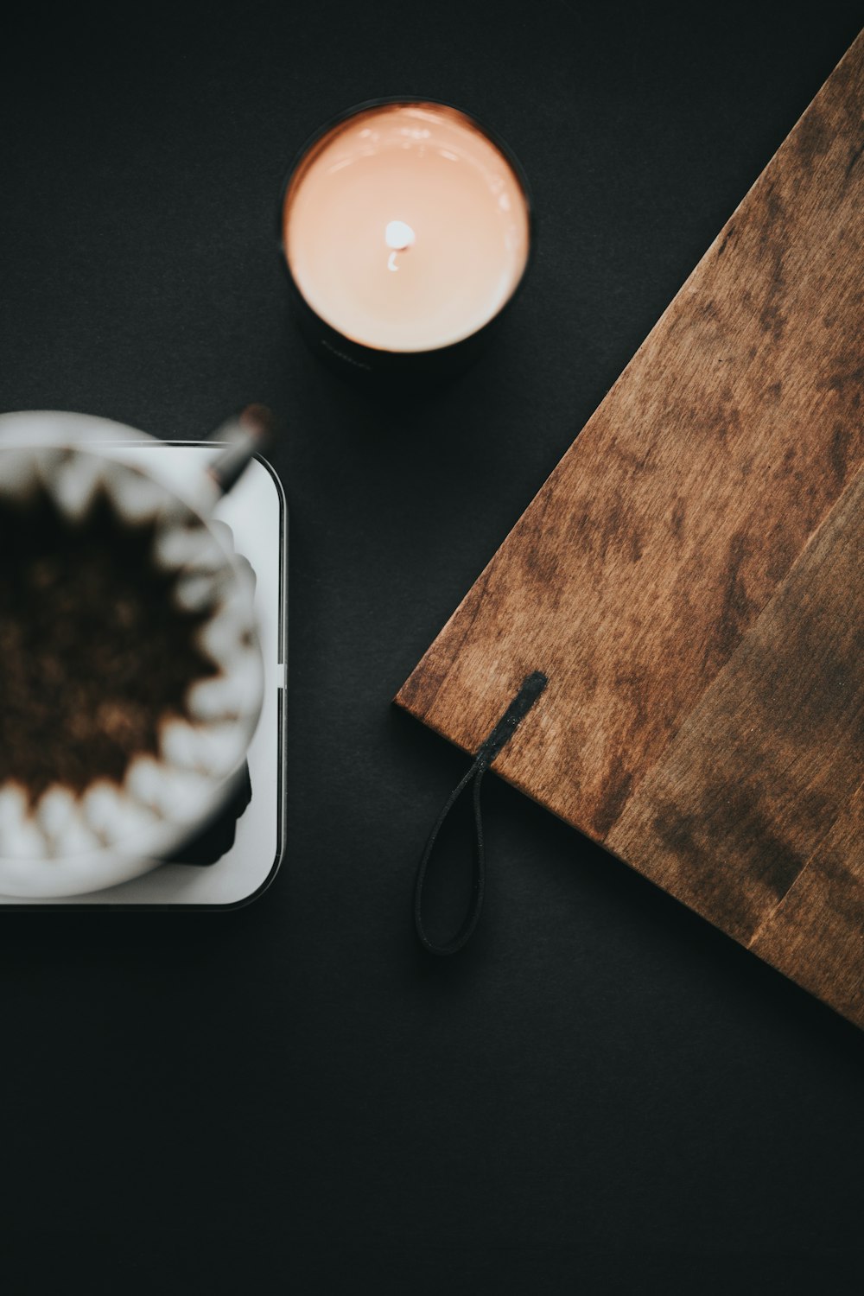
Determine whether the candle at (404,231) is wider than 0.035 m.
Yes.
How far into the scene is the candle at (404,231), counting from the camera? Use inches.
Depth: 15.0 in.
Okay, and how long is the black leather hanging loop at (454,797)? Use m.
Probably 0.091 m.
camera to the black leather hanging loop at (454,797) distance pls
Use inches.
Looks like 16.1 in.
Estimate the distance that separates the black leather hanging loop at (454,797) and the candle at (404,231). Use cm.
Close to 16.6 cm.
